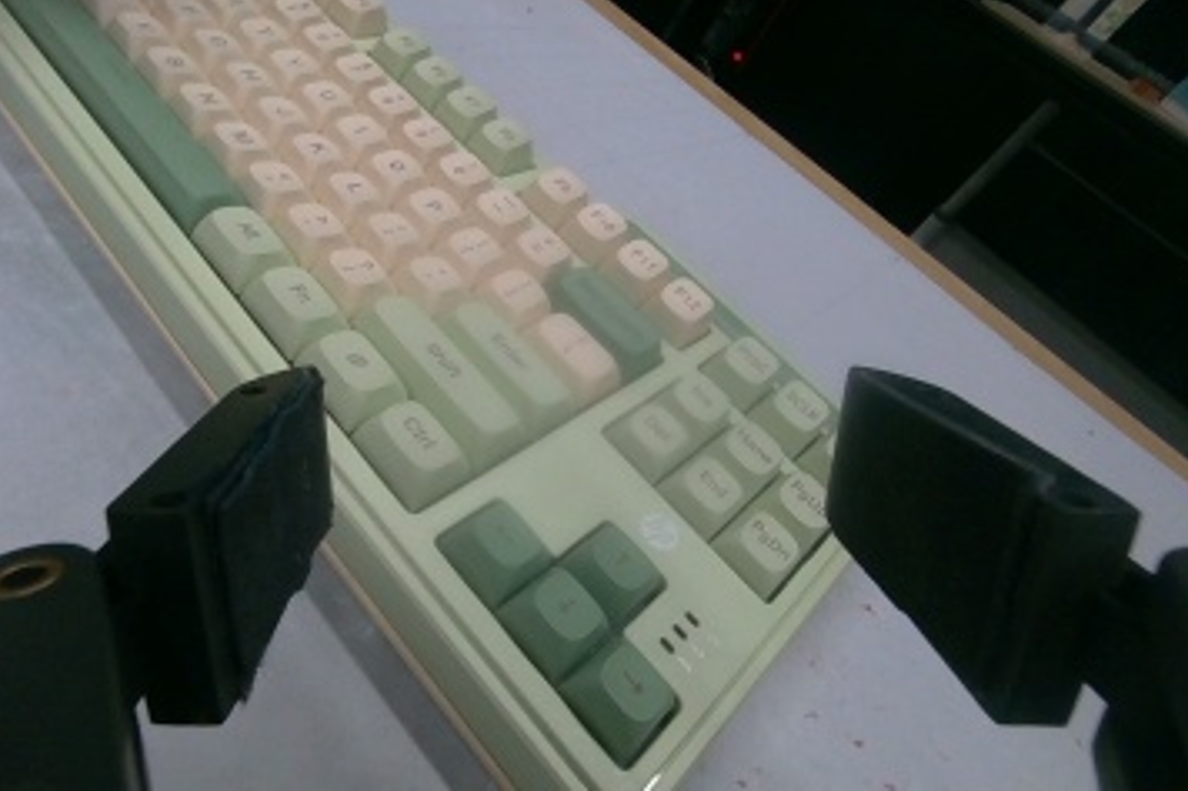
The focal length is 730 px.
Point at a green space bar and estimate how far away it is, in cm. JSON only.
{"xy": [178, 165], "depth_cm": 18.8}
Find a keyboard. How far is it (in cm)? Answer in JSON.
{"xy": [585, 552], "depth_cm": 15.8}
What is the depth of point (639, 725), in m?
0.14
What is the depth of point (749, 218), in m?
0.37
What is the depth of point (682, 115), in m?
0.43
